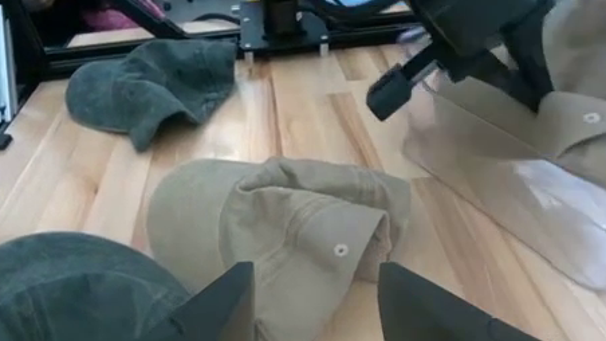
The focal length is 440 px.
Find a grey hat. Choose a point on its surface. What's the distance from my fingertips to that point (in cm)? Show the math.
Where the fingertips would meet: at (323, 281), depth ≈ 10.9 cm
Grey hat: at (158, 87), depth ≈ 46.3 cm
Ahead = object depth - fingertip depth = 46.3 - 10.9 = 35.4 cm
Right of the fingertips ≈ -14.0 cm
Down from the fingertips ≈ -14.5 cm
Straight-line distance = √(ahead² + right² + down²) = √(35.4² + (-14.0)² + (-14.5)²) = 40.7 cm
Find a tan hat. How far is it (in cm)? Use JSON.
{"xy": [302, 216], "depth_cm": 28.4}
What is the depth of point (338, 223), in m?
0.277
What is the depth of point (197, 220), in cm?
32.0
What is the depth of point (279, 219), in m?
0.296
